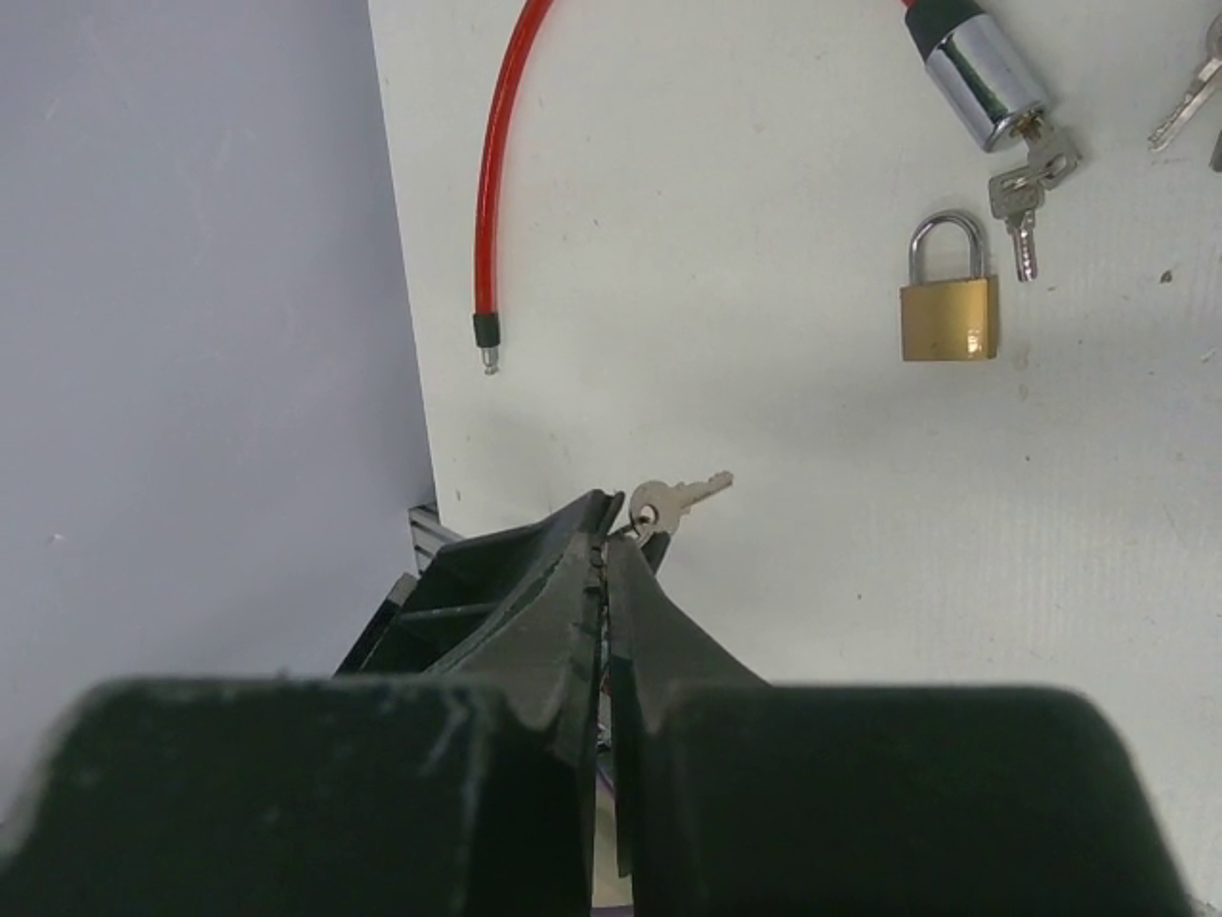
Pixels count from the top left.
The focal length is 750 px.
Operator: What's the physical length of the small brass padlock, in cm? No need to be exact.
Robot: Approximately 6 centimeters.
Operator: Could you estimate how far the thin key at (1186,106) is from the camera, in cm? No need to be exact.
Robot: Approximately 23 centimeters.
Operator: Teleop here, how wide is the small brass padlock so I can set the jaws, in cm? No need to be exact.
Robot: Approximately 3 centimeters.
